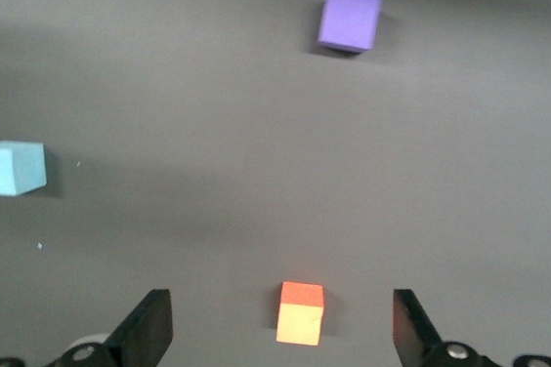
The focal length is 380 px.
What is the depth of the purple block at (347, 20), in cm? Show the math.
Actual size ~ 6.4 cm
Edges: (323, 16), (375, 26)
Size in the image = sqrt((375 - 323)**2 + (26 - 16)**2) = 53 px
Distance from the camera = focal length * actual size / size in the image = 380 * 6.4 / 53 = 45.9 cm
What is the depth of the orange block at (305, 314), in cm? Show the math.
Actual size ~ 5.9 cm
Edges: (280, 311), (321, 316)
Size in the image = sqrt((321 - 280)**2 + (316 - 311)**2) = 41 px
Distance from the camera = focal length * actual size / size in the image = 380 * 5.9 / 41 = 54.7 cm
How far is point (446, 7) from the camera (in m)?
0.50
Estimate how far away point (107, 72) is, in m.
0.53
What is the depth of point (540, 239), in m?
0.57
